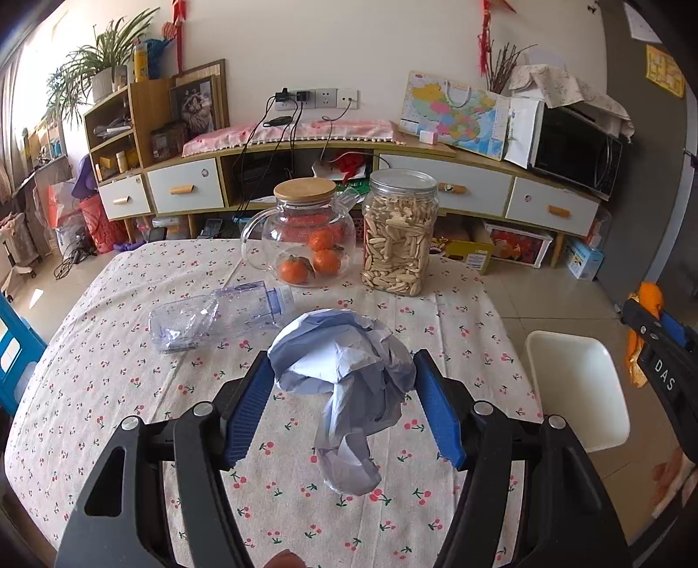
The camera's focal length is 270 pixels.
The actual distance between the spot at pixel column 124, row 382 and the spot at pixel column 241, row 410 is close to 11.8 in.
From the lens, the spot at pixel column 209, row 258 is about 16.9 in away.
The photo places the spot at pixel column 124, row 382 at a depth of 9.3 in.
